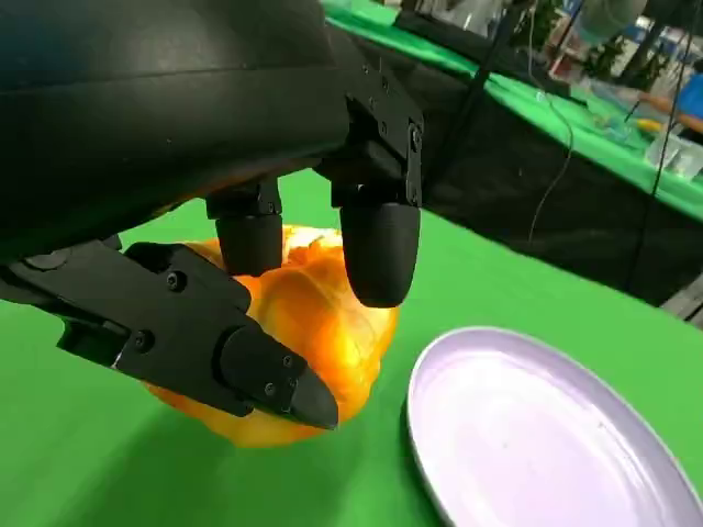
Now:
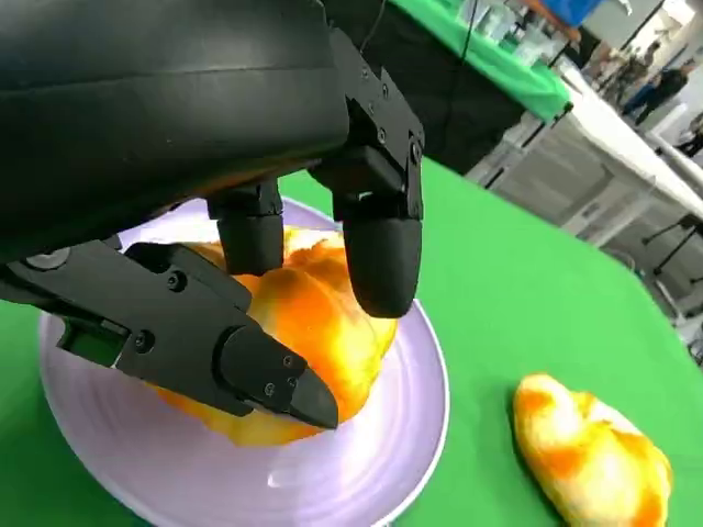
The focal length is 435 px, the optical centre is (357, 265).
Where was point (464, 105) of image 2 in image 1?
[655, 238]
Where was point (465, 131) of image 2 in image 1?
[657, 262]
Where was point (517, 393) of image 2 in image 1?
out of view
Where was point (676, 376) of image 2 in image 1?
out of view
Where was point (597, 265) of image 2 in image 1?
out of view
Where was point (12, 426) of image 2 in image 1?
[387, 493]
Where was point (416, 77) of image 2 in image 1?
[602, 213]
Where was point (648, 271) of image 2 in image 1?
out of view
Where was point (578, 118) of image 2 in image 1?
out of view
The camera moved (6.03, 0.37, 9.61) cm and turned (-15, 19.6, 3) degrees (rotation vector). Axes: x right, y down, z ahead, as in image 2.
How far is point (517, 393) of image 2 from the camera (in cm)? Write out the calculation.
In image 1: out of view, so can't triangulate
Depth by eye ~ 27.9 cm
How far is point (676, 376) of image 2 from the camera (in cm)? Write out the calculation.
In image 1: out of view, so can't triangulate
Depth by eye ~ 45.3 cm
